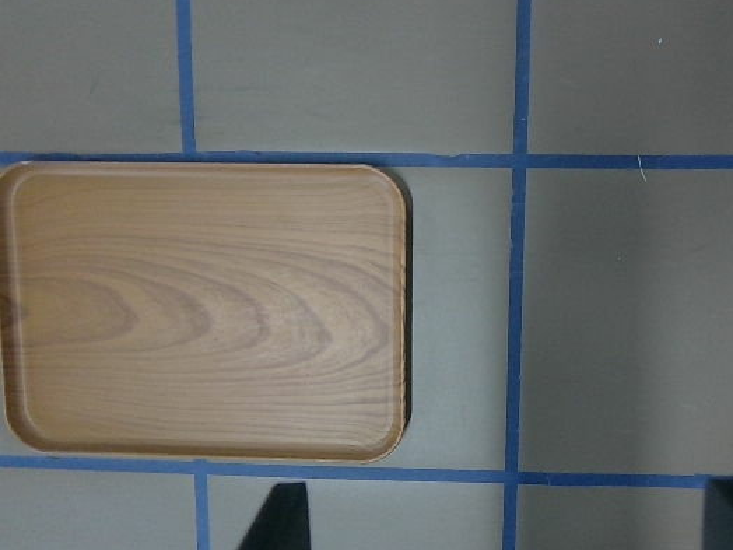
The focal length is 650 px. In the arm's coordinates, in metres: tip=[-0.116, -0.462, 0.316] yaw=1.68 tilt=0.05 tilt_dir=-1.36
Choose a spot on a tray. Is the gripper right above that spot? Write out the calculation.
Tray: pixel (200, 309)
Where the gripper would land: (489, 292)
Error right in the picture ≈ -0.219 m
Error up in the picture ≈ -0.011 m
Picture right, in the arm's axes = (cos(yaw), sin(yaw)) = (cos(1.68), sin(1.68)) = (-0.109, 0.994)
Picture up, in the arm's axes = (-sin(yaw), cos(yaw)) = (-0.994, -0.109)
Move = error right * picture right + error up * picture up = -0.219 * (-0.109, 0.994) + (-0.011) * (-0.994, -0.109) = (0.035, -0.216) m
Goal = tip + move = (-0.116, -0.462) + (0.035, -0.216) = (-0.081, -0.678) m
Distance to move = sqrt(0.035^2 + (-0.216)^2) = 0.219 m
Lined up (within 0.02 m)? 0.219 >= 0.02, so no
